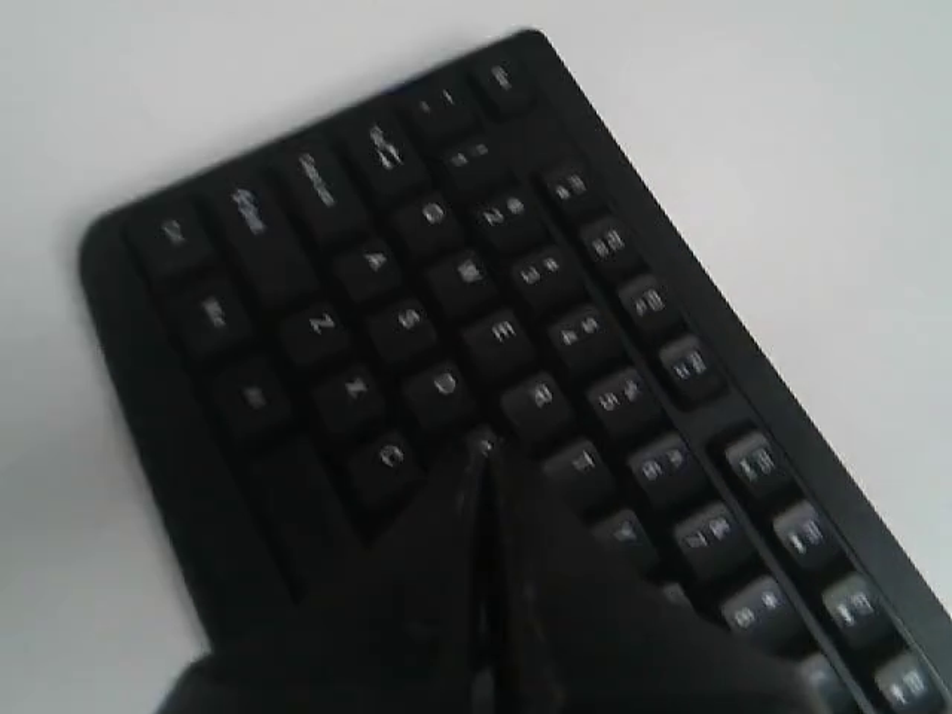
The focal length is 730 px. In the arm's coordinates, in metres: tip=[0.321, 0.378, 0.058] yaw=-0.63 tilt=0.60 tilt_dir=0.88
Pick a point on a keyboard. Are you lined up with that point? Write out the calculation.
Keyboard: pixel (444, 264)
Spot straight below the gripper: (468, 526)
Error right in the picture ~ -0.007 m
Error up in the picture ~ 0.063 m
Picture right, in the arm's axes = (cos(yaw), sin(yaw)) = (cos(-0.63), sin(-0.63)) = (0.808, -0.589)
Picture up, in the arm's axes = (-sin(yaw), cos(yaw)) = (0.589, 0.808)
Move = error right * picture right + error up * picture up = -0.007 * (0.808, -0.589) + 0.063 * (0.589, 0.808) = (0.031, 0.055) m
New position = tip + move = (0.321, 0.378) + (0.031, 0.055) = (0.352, 0.433) m
Distance to move = sqrt(0.031**2 + 0.055**2) = 0.063 m
Lined up (within 0.02 m)? 0.063 >= 0.02, so no
